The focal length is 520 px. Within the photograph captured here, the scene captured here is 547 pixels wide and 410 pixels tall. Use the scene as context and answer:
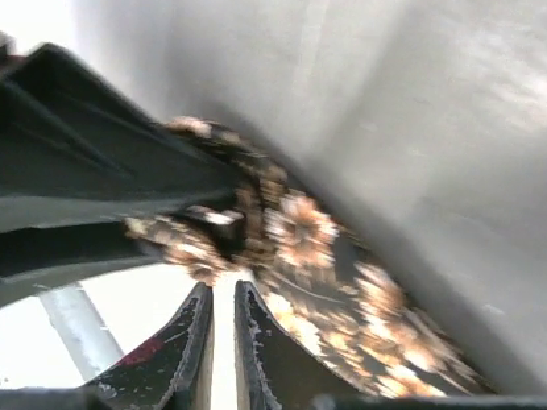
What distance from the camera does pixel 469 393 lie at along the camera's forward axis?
5.17 inches

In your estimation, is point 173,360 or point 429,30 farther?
point 429,30

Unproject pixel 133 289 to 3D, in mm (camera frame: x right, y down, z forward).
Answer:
(-81, 49, 292)

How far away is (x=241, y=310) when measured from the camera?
0.12 meters

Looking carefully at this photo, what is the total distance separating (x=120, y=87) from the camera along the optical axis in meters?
0.23

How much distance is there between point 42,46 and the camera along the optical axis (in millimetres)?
163

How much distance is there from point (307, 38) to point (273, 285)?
0.271 feet

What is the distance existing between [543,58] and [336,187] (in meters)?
0.06

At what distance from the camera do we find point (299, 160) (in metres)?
0.16

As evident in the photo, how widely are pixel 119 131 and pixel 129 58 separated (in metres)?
0.06

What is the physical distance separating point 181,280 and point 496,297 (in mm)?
153

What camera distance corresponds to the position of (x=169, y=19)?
18.4 centimetres

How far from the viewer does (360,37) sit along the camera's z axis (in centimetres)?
12.9

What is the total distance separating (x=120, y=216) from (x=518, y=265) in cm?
10.7

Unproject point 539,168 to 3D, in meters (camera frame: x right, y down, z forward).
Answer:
(0.053, -0.007, 0.108)

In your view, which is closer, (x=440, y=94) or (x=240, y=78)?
(x=440, y=94)

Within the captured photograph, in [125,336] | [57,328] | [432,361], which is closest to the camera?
[432,361]

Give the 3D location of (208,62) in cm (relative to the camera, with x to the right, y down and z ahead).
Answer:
(-2.2, -4.8, 17.5)

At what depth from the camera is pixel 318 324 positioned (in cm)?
16.8

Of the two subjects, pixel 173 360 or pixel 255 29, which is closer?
pixel 173 360

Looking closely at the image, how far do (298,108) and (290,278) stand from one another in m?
0.06

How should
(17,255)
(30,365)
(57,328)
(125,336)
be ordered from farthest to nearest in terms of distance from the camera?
(30,365)
(57,328)
(125,336)
(17,255)

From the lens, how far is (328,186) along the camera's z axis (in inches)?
5.99
